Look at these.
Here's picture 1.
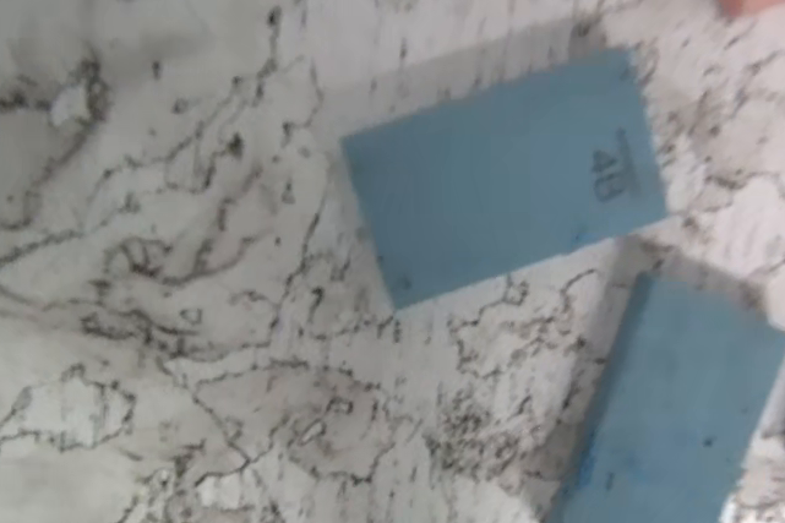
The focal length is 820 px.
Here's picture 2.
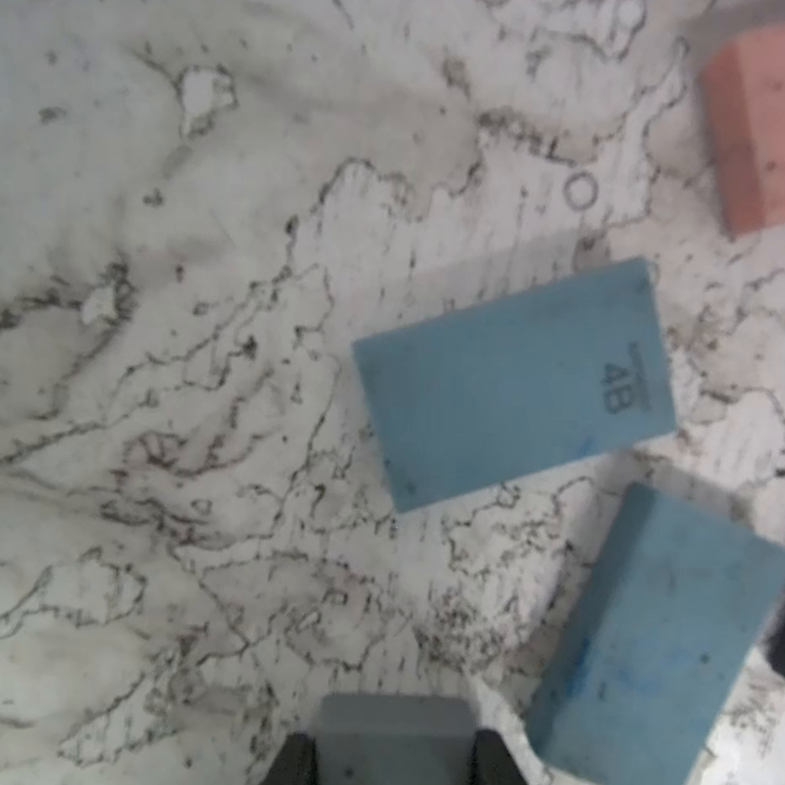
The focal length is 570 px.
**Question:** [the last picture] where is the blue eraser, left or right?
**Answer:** right

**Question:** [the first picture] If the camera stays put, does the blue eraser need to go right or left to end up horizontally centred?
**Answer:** left

